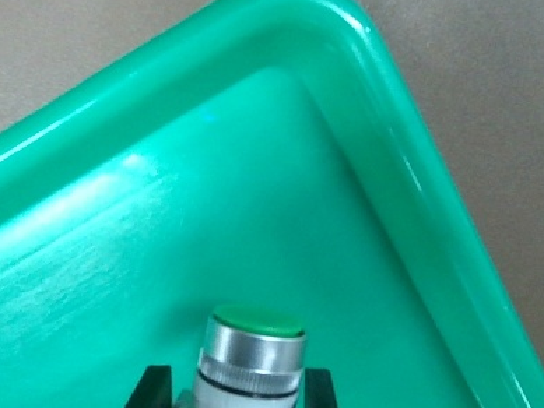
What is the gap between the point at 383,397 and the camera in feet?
0.654

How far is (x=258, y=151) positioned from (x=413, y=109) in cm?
5.1

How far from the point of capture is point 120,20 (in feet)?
0.543

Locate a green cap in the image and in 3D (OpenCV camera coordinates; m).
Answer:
(260,322), at (-0.003, 0.031, 0.141)

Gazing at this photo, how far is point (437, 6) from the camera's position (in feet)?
0.569

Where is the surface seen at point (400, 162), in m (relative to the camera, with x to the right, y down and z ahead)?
(0.037, -0.012, 0.157)

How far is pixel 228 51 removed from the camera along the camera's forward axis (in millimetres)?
148

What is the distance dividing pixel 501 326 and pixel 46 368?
0.498ft

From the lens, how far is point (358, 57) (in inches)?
5.74

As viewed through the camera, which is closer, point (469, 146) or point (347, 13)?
point (347, 13)

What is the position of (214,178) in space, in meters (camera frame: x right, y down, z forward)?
(-0.019, -0.008, 0.176)

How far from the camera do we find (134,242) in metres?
0.179

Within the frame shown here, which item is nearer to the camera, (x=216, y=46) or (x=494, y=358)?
(x=216, y=46)

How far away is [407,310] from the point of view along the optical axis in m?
0.192

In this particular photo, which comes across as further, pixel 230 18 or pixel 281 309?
pixel 281 309

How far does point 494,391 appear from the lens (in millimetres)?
189

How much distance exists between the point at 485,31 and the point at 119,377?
0.170 meters
